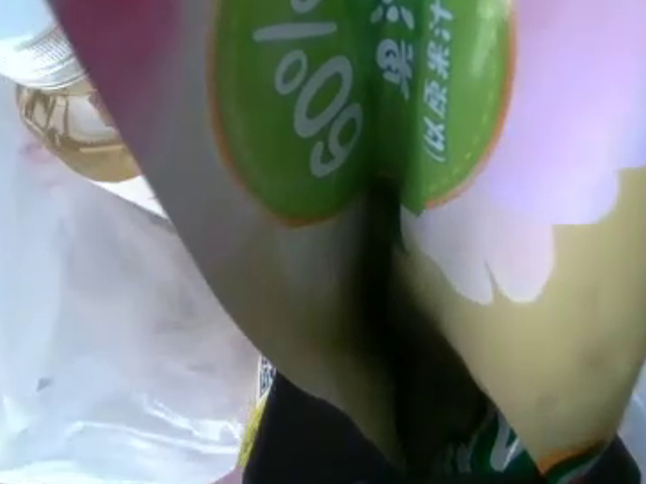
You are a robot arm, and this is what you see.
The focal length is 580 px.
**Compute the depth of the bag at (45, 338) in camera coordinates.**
Around 0.220 m

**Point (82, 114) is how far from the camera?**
Around 0.150 m

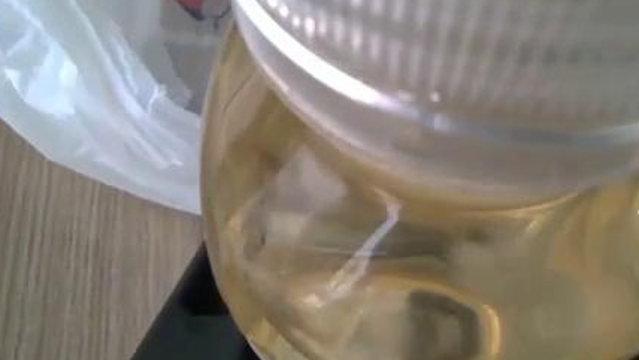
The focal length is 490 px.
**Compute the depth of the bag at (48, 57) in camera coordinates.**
Around 0.195 m

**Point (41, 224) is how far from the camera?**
Around 0.239 m

